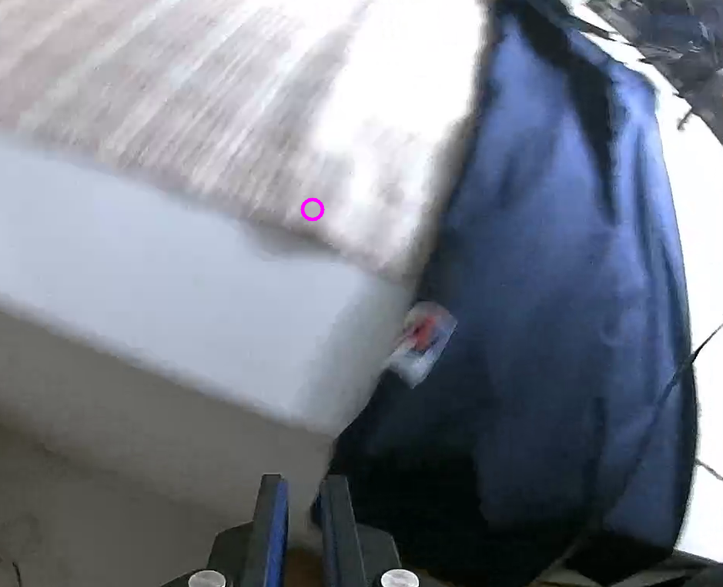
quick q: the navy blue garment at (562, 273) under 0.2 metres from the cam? no
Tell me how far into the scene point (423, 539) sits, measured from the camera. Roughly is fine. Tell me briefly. It's about 0.17 metres away.
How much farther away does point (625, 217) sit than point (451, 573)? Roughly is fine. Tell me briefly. 0.14 metres, approximately.
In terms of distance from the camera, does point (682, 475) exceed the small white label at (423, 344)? yes
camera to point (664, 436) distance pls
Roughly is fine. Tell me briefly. 0.25 metres from the camera.
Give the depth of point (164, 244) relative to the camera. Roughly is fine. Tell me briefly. Looks like 0.17 metres.
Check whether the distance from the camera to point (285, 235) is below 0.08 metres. no
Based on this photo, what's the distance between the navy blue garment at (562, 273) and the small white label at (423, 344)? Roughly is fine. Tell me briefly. Straight line: 0.11 metres.
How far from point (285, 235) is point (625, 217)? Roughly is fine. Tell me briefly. Around 0.27 metres, point to point.
